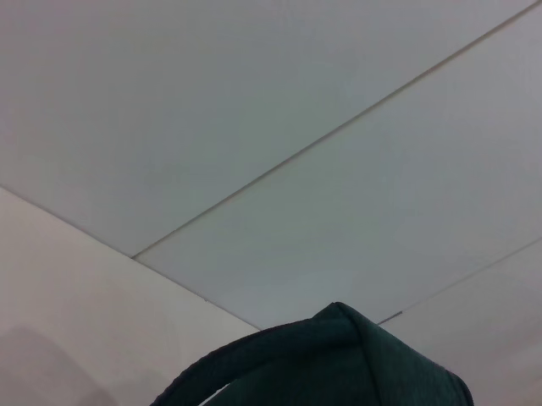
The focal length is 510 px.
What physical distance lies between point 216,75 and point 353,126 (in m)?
0.123

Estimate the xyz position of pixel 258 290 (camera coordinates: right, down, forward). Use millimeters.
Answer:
(-7, 91, 548)

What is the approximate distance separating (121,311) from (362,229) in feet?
0.805

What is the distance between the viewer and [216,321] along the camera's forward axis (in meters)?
0.530

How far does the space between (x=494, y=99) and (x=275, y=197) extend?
197mm

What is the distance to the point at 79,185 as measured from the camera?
0.369 m

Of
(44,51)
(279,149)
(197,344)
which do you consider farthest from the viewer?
(197,344)

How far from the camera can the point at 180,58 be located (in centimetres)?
31.7

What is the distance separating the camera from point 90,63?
0.303 m

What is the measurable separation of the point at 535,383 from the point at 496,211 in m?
0.894

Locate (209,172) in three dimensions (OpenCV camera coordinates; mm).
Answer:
(-43, -25, 395)

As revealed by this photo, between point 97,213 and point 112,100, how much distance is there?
105 mm

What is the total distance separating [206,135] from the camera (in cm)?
36.7

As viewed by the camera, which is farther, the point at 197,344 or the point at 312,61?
the point at 197,344

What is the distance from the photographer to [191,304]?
50.1 centimetres

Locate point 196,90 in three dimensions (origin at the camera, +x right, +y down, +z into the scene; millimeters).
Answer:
(-45, -75, 337)

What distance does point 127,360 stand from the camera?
1.221ft

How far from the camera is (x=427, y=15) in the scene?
1.132ft

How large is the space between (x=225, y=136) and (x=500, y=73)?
22.0 cm

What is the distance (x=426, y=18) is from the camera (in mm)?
346

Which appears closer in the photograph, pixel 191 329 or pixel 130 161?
pixel 130 161

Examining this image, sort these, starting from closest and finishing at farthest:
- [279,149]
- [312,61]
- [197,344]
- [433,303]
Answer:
[312,61], [279,149], [197,344], [433,303]

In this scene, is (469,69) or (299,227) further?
(299,227)
